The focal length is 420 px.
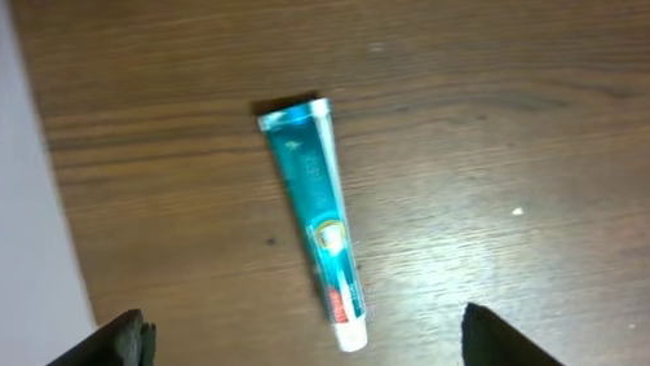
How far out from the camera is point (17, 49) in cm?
18.3

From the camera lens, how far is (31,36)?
0.185m

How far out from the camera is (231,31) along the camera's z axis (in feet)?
0.657

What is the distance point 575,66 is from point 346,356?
0.217 metres

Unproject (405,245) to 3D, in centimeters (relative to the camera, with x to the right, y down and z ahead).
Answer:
(4.7, 3.7, 25.5)

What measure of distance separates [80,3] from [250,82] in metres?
0.086

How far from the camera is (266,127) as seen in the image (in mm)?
211

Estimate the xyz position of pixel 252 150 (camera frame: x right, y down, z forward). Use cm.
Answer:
(-3.9, -1.7, 22.2)

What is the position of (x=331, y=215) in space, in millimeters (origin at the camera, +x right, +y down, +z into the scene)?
(3, 17, 224)

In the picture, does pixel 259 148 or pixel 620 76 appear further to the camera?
pixel 620 76

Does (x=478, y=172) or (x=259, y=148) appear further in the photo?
(x=478, y=172)

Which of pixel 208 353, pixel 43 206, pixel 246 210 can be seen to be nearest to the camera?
pixel 43 206

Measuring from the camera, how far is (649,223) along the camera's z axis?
280 millimetres

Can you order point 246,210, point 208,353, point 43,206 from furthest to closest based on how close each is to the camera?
point 208,353
point 246,210
point 43,206

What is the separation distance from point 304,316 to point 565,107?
19.3cm

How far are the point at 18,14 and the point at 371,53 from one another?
169mm

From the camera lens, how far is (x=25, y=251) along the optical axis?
0.562ft

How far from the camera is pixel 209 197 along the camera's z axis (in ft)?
0.738

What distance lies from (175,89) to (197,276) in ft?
0.349

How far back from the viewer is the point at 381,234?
250mm

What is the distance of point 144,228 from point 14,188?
0.227 feet

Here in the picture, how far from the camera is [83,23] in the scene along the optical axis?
0.188m

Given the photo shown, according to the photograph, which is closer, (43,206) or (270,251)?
(43,206)
